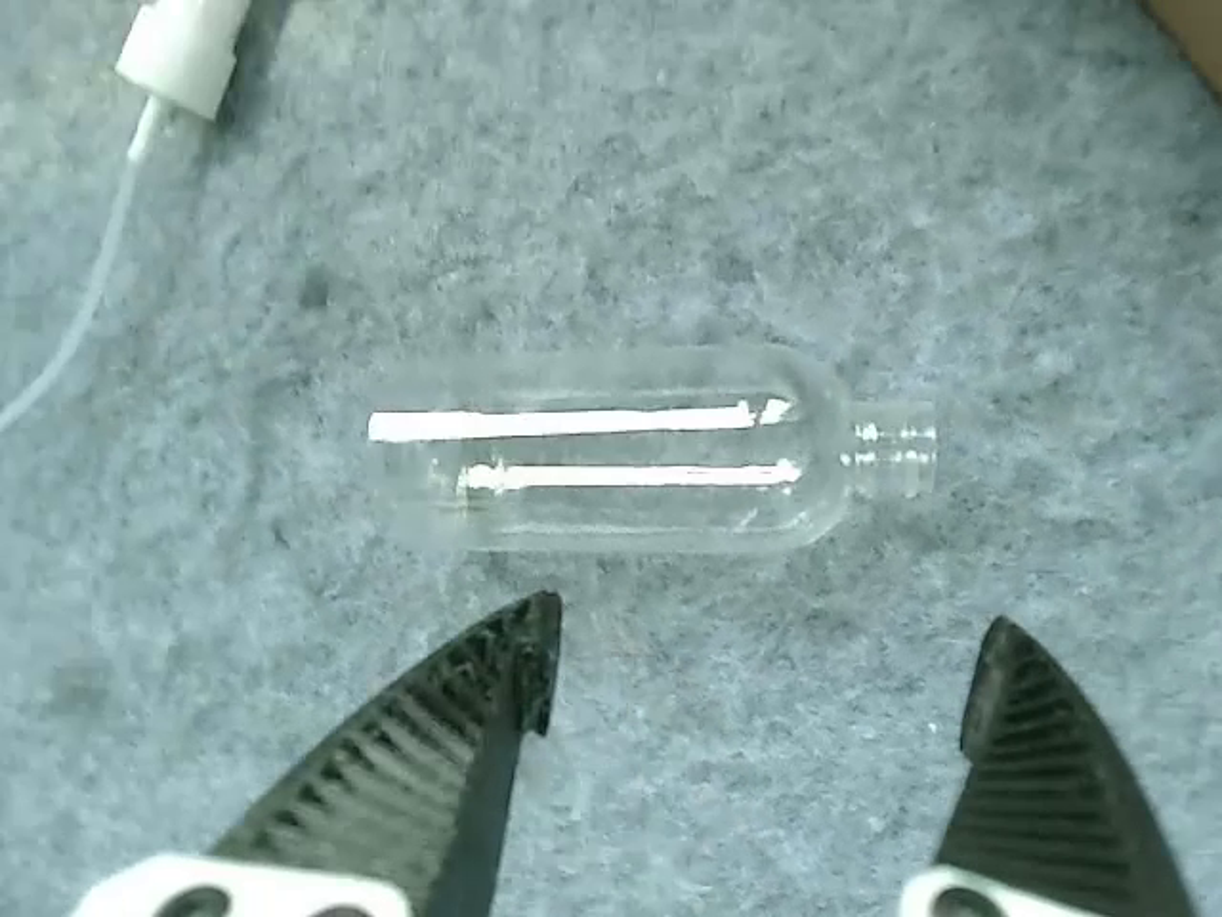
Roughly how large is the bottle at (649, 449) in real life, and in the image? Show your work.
Physical size ≈ 13.4 cm
Endpoints: (373, 449), (934, 449)
Size in the image = 934 - 373 = 561 px
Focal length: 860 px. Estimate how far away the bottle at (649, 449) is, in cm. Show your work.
Distance = focal length · physical size / size in the image = 860 · 13.4 / 561 = 20.5 cm
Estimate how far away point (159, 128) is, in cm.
23.0
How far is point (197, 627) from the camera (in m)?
0.240
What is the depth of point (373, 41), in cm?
21.0
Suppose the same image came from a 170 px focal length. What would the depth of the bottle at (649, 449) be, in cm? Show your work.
Distance = focal length · physical size / size in the image = 170 · 13.4 / 561 = 4.1 cm
